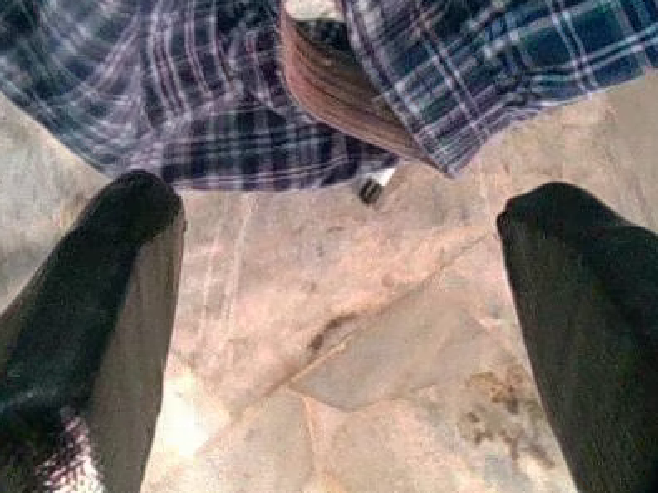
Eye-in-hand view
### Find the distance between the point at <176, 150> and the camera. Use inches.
10.5in

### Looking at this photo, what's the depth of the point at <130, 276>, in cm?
7.0cm

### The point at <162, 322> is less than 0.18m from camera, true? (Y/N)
Y

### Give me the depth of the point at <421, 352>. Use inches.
36.6in

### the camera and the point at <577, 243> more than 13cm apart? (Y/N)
N

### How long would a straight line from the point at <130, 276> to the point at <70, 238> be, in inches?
0.4in

